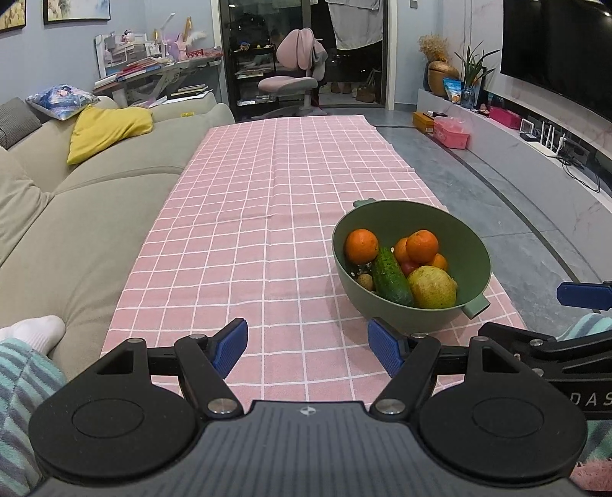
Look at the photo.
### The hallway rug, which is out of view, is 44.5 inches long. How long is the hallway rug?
The hallway rug is 44.5 inches long.

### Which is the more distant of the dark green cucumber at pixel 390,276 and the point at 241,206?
point at 241,206

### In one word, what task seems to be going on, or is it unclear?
Unclear

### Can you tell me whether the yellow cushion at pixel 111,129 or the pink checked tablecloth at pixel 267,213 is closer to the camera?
pink checked tablecloth

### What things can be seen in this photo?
There is a green bowl of fruit on a pink checked tablecloth, a beige sofa with cushions, a desk and chair, a large dark screen, some plants and black gripper parts with blue tips.

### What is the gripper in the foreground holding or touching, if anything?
The gripper doesn't appear to be holding anything, as its blue-tipped fingers are open and apart.

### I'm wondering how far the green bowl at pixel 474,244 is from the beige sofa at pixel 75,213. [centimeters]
87.8

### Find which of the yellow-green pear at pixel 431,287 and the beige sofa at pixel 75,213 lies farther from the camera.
beige sofa

